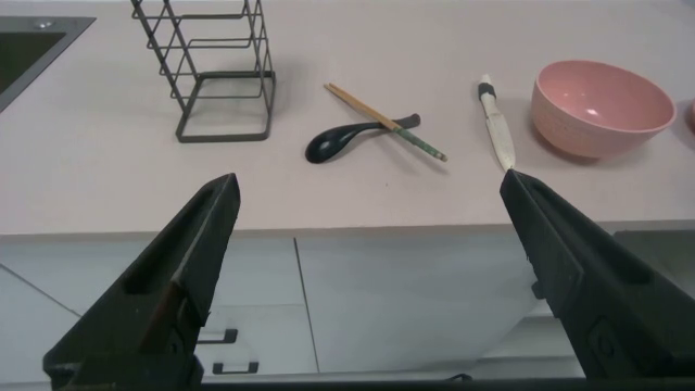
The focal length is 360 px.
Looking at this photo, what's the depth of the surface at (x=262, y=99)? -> 20.1 inches from the camera.
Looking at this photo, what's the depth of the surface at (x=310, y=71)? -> 22.8 inches from the camera.
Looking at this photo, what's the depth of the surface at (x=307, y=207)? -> 15.1 inches from the camera.
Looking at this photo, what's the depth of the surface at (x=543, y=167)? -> 17.5 inches from the camera.
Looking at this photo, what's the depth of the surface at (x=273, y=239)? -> 15.7 inches from the camera.
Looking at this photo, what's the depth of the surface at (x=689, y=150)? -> 19.3 inches from the camera.
